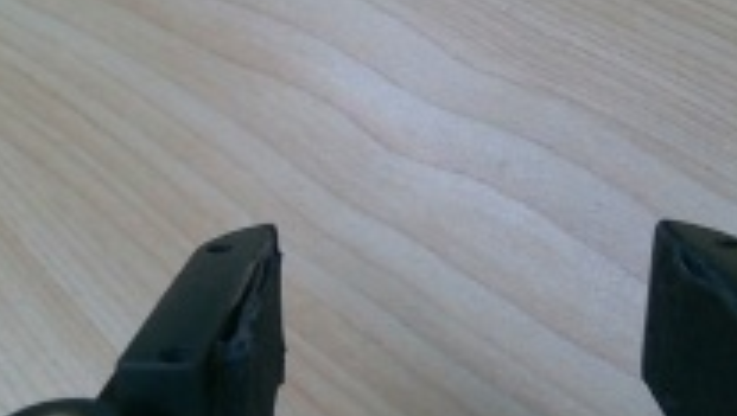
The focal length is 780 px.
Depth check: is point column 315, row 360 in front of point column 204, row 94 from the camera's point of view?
yes

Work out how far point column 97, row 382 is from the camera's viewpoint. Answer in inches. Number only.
6.1

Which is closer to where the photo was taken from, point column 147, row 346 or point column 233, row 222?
point column 147, row 346

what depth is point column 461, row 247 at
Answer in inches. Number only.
6.1

